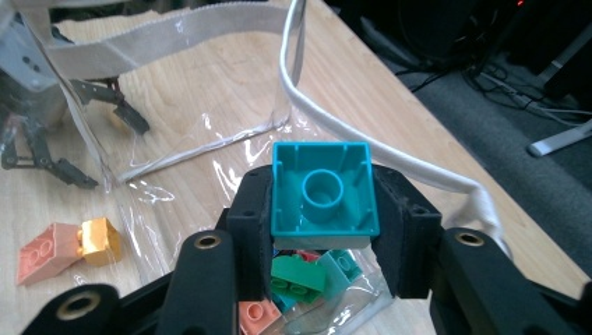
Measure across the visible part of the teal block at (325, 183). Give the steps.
Actual size ≈ 3.6 cm
Edges: (325, 143), (325, 249)
Size in pixels = 249 - 143 = 106 px
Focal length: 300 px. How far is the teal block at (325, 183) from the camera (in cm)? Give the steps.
Depth = focal length * actual size / size in pixels = 300 * 3.6 / 106 = 10.2 cm
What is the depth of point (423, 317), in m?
0.286
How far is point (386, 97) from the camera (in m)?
0.463
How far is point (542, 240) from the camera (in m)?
0.357
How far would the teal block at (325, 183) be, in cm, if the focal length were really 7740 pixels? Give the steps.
Depth = focal length * actual size / size in pixels = 7740 * 3.6 / 106 = 262.9 cm
